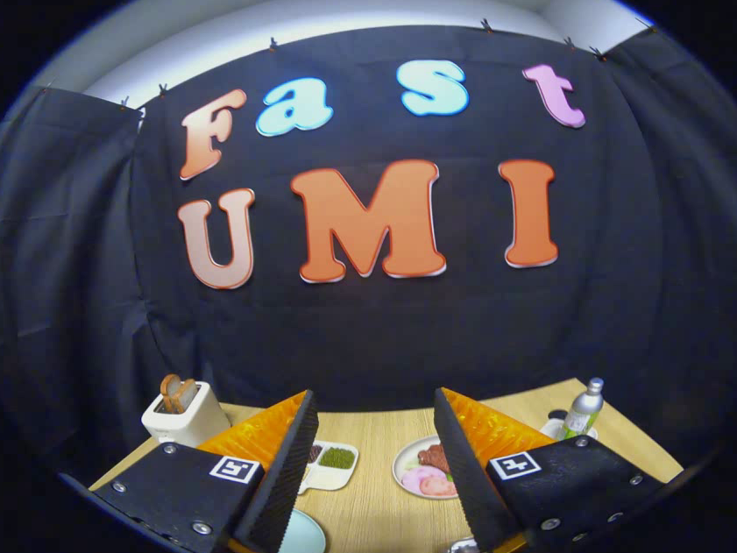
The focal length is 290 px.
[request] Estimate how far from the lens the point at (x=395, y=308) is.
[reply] That's 0.700 m.
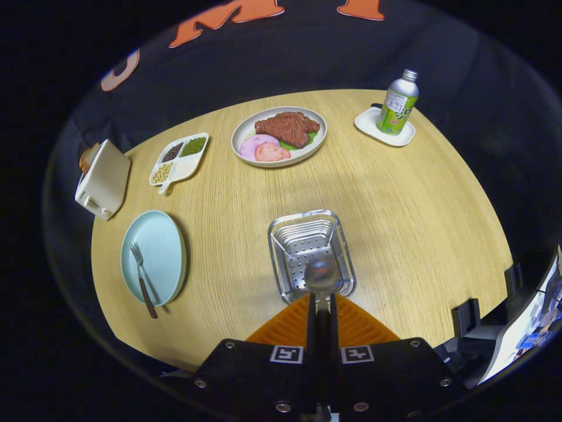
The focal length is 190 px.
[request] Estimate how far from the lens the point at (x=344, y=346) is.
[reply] That's 0.066 m.
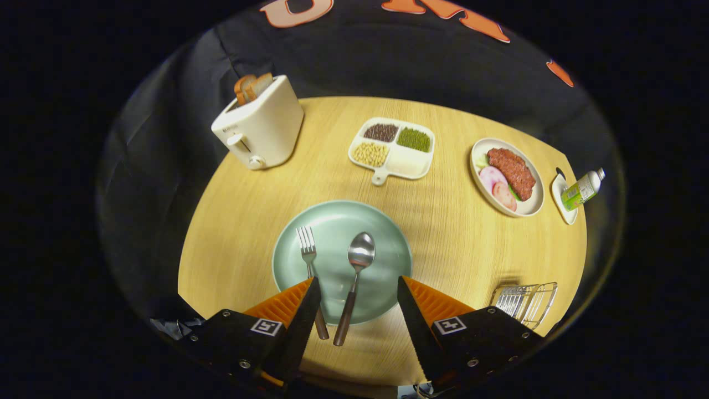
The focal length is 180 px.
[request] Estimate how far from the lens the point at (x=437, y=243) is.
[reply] That's 0.279 m.
